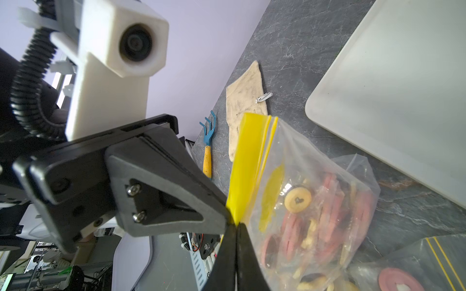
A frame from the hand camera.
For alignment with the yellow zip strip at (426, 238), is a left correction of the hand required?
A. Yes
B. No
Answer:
B
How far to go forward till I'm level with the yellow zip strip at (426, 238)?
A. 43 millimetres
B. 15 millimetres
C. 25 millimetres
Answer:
A
